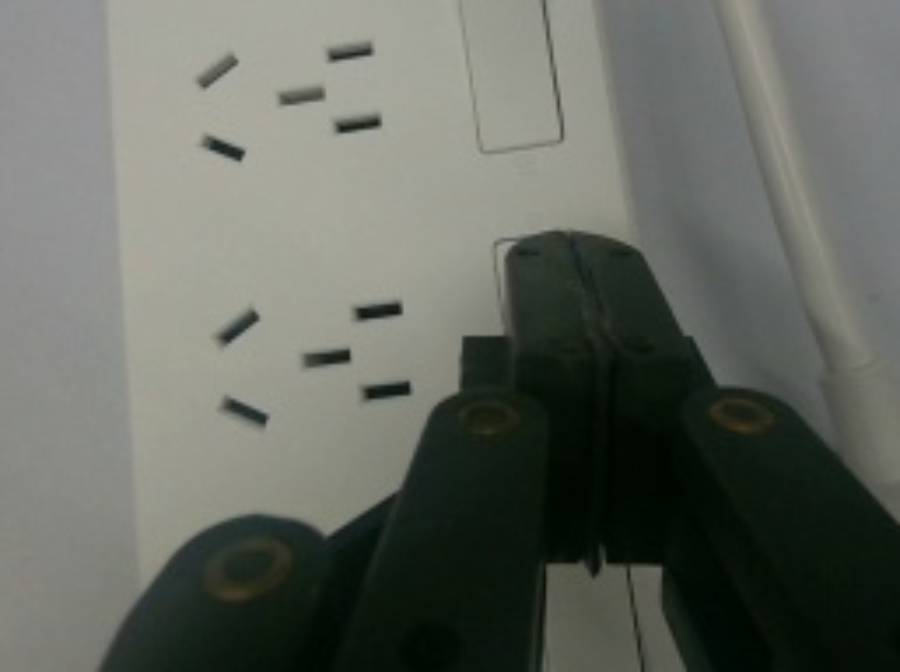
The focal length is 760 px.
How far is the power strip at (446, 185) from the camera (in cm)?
12.7
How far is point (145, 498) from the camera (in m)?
0.12
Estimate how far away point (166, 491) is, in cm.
12.1
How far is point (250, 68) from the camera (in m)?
0.13
